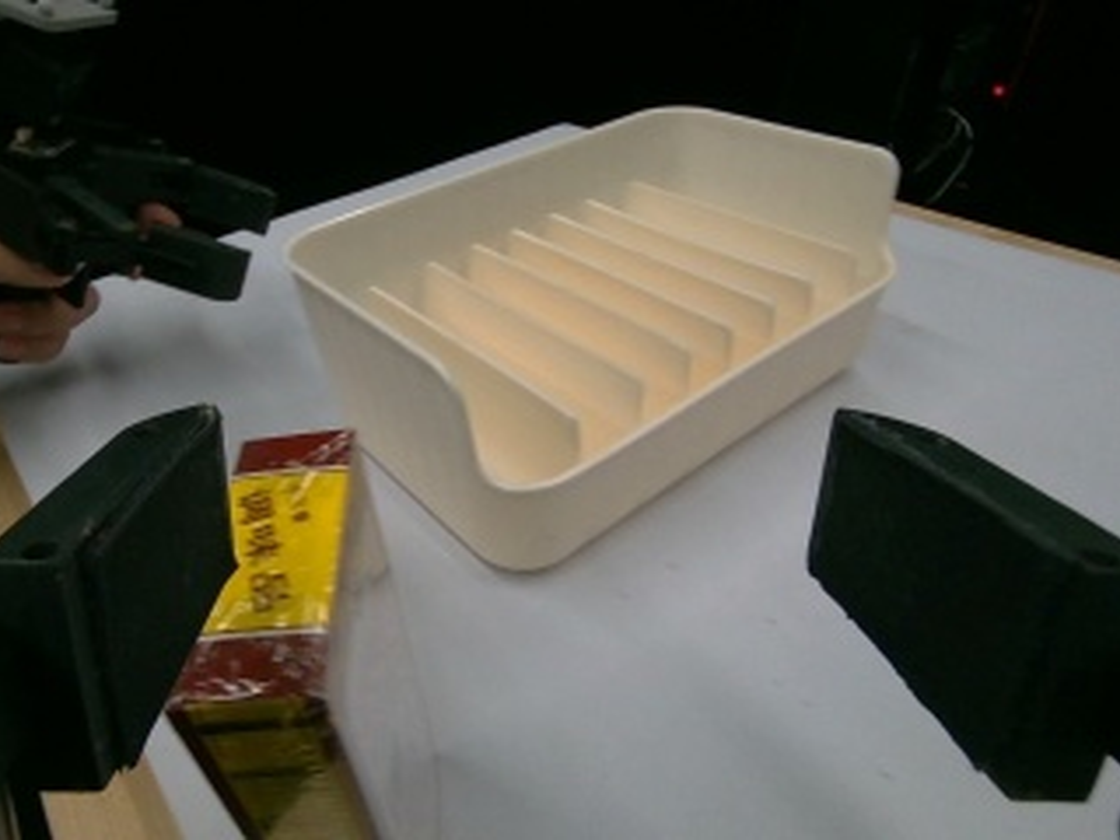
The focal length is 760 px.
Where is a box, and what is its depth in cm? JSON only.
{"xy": [593, 306], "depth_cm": 29.5}
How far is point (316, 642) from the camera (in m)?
0.11
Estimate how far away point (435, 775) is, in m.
0.21
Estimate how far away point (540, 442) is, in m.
0.26
